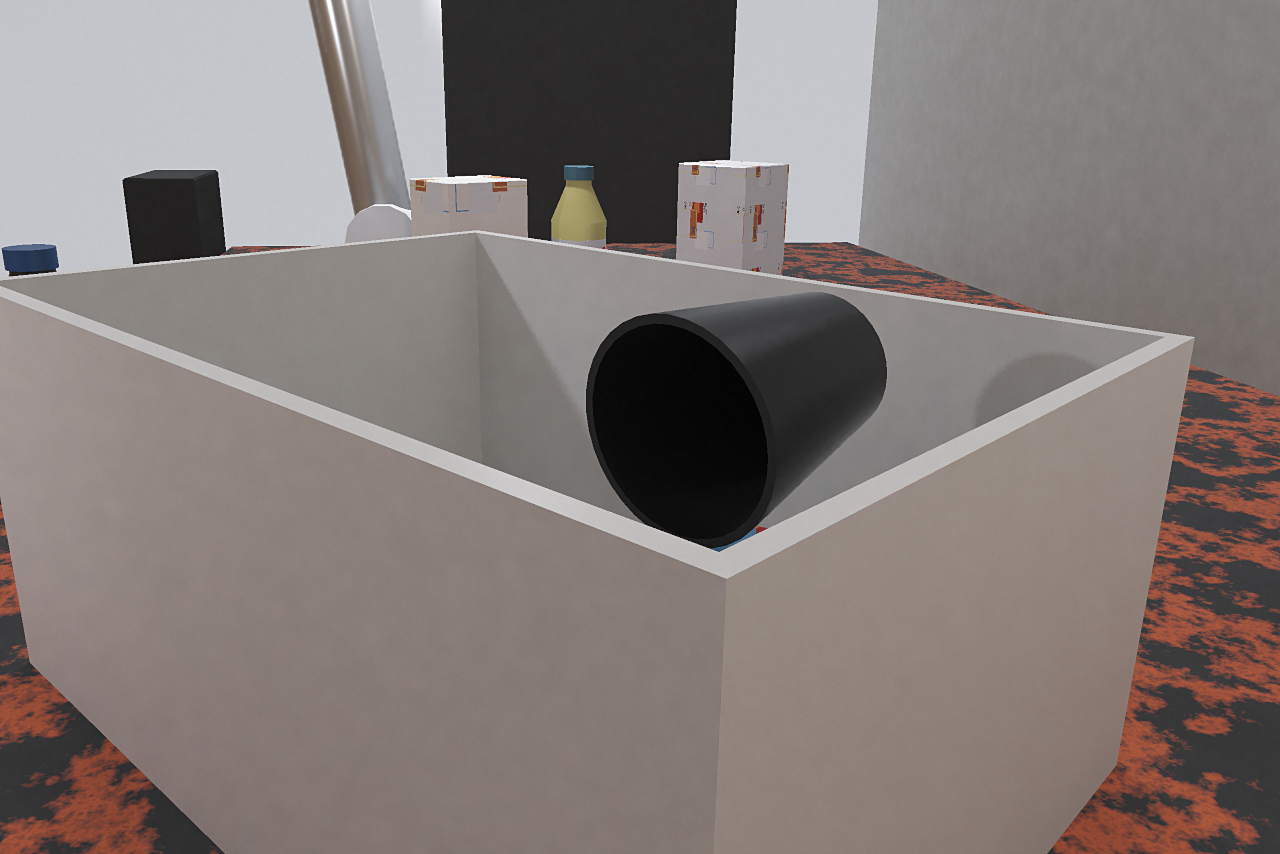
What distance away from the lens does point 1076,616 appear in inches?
12.61

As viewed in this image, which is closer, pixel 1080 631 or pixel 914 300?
pixel 1080 631

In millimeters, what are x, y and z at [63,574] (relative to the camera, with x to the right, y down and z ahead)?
(-223, 57, 402)

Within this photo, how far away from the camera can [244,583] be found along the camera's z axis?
0.293m

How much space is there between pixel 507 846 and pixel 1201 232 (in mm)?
3368

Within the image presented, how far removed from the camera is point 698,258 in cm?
92.3

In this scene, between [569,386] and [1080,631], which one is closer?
[1080,631]

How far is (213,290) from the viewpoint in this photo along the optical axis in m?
0.479

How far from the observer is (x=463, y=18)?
81.40 inches

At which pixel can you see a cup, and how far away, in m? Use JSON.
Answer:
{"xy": [707, 418], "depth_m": 0.359}

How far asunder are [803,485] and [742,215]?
46.7 centimetres

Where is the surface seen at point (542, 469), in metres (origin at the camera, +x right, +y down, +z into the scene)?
(-0.055, 0.024, 0.589)

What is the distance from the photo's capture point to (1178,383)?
1.149ft

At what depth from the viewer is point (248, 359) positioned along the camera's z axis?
19.66 inches

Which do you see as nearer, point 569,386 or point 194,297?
point 194,297

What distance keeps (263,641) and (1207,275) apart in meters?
3.317

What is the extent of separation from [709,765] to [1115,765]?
0.291 metres

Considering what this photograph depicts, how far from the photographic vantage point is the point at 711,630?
173 millimetres
